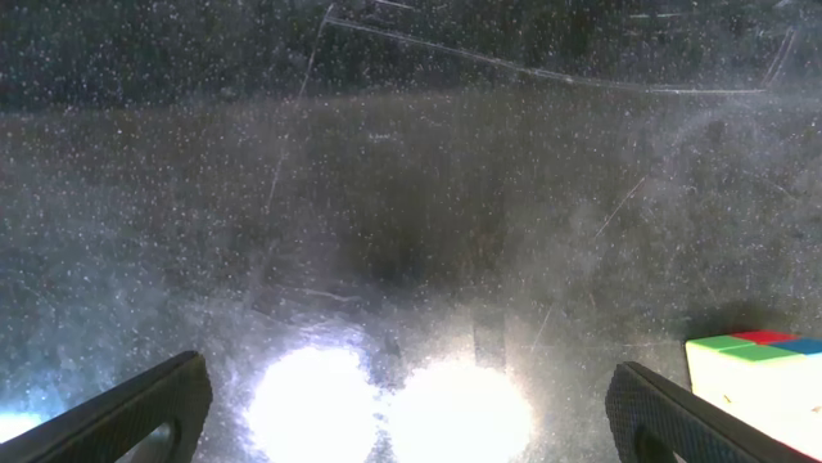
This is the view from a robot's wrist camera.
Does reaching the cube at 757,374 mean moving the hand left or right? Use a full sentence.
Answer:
With the gripper as reference, the cube at 757,374 sits to the right.
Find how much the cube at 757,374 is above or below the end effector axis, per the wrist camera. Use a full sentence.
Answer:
The up/down offset of the cube at 757,374 from the tool axis, in the gripper frame, is 3.3 in down.
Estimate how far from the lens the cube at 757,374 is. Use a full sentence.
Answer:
The cube at 757,374 is at a depth of 8.1 in.
